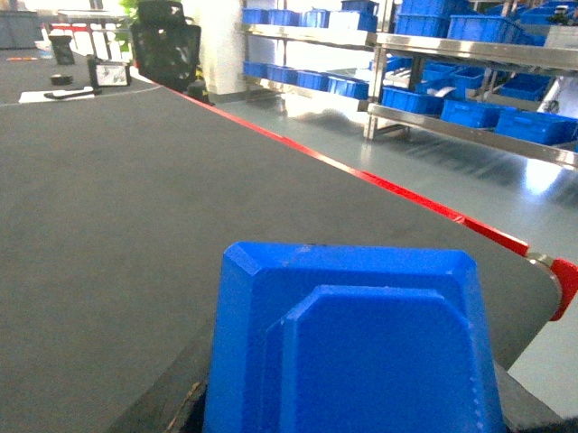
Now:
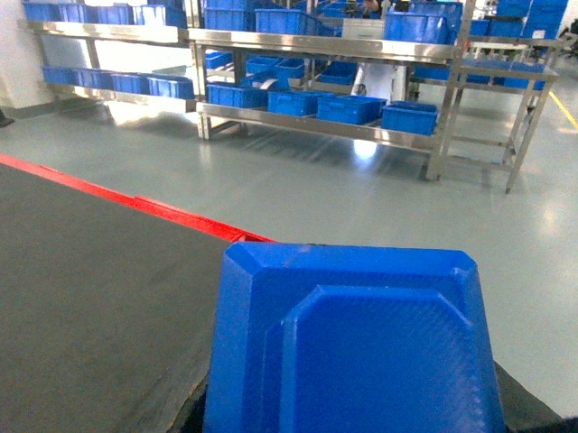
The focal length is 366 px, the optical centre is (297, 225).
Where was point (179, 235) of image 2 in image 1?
[410, 210]
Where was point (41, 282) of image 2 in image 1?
[312, 222]
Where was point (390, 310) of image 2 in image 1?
on the gripper
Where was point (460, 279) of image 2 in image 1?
on the gripper
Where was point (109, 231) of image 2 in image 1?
[351, 196]
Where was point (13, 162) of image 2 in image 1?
[263, 133]
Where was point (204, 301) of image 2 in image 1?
hidden
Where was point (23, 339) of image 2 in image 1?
hidden
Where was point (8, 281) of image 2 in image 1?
[290, 217]
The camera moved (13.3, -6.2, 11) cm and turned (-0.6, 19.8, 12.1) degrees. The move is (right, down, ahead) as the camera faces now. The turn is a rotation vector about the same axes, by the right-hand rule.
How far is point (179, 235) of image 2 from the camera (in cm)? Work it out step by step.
Match in image 1: (410, 210)
Lens distortion: small
With the camera's turn undone = (410, 210) rotated by (0.6, -19.8, -12.1) degrees = (275, 198)
Shift in x = 275 - 179 = 96 px
Pixels from centre = 275 - 297 = -22 px
Depth = (focal length * move right - pixels from centre * move ahead) / shift = (366 * 13.3 - (-22) * 11) / 96 = (4867.8 - (-242)) / 96 = 5109.8 / 96 = 53.2 cm
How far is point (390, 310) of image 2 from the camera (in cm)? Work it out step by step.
Match in image 1: it moves with the camera, so can't triangulate
Depth by eye ≈ 6.2 cm
